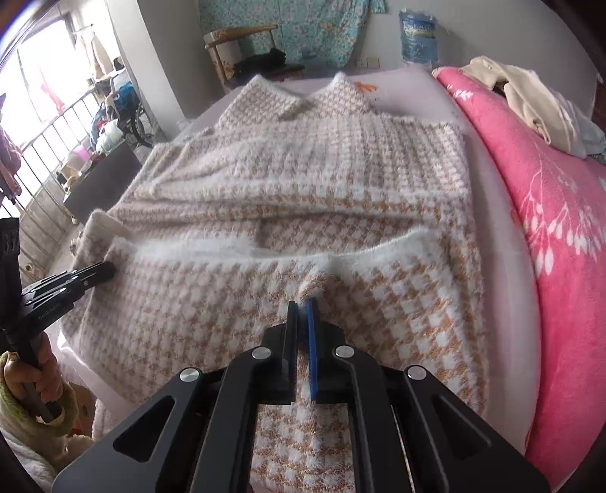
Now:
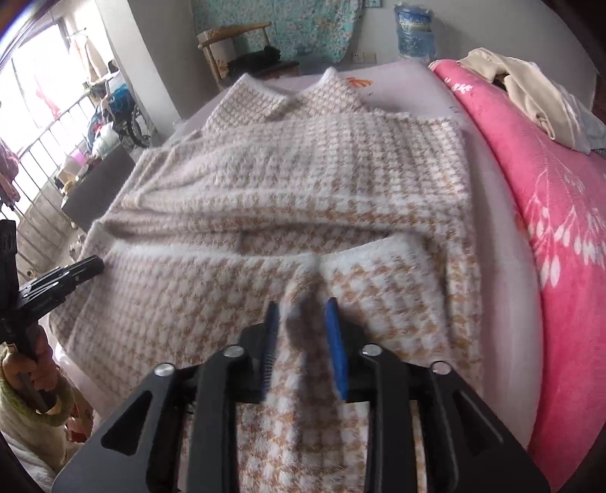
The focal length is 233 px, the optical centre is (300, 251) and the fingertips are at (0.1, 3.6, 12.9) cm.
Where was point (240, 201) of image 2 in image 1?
[262, 189]
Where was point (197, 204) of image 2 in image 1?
[219, 191]
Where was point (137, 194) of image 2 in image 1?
[152, 184]
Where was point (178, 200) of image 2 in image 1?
[197, 188]
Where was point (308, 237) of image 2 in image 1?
[324, 225]
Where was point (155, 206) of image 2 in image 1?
[173, 195]
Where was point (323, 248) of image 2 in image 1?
[338, 235]
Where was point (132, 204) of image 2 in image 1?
[147, 194]
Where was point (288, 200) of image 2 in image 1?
[309, 188]
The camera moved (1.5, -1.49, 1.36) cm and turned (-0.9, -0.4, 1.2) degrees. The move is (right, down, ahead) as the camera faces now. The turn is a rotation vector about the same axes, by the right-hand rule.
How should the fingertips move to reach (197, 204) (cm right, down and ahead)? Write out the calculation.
Same point in image 1: (219, 191)
Lens distortion: too large to triangulate
Depth ~ 18.2 cm
Right of the camera ~ -8.7 cm
Down from the camera ~ -4.0 cm
From the fingertips = (right, down, depth) - fingertips = (-8.7, -4.0, 18.2) - (0.1, 3.6, 12.9) = (-8.8, -7.6, 5.3) cm
Would the fingertips close on that exact spot? no
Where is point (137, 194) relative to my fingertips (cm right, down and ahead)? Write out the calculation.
Same point in image 1: (152, 184)
Lens distortion: too large to triangulate
Depth ~ 24.5 cm
Right of the camera ~ -21.4 cm
Down from the camera ~ -7.5 cm
From the fingertips = (right, down, depth) - fingertips = (-21.4, -7.5, 24.5) - (0.1, 3.6, 12.9) = (-21.5, -11.1, 11.6) cm
Would the fingertips close on that exact spot? no
